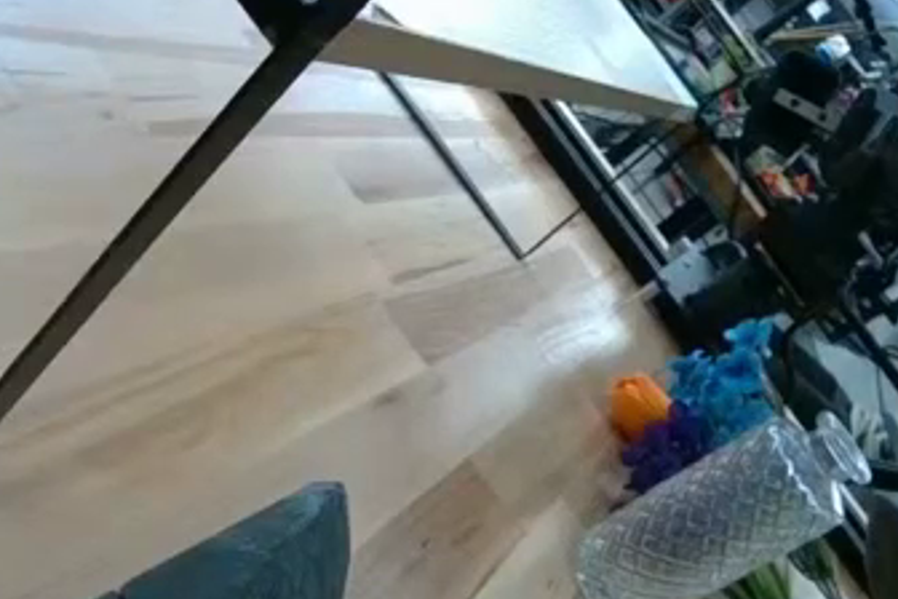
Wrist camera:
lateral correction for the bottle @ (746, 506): right
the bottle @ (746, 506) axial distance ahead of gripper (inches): 10
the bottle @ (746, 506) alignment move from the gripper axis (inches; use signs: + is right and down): (3, 5)
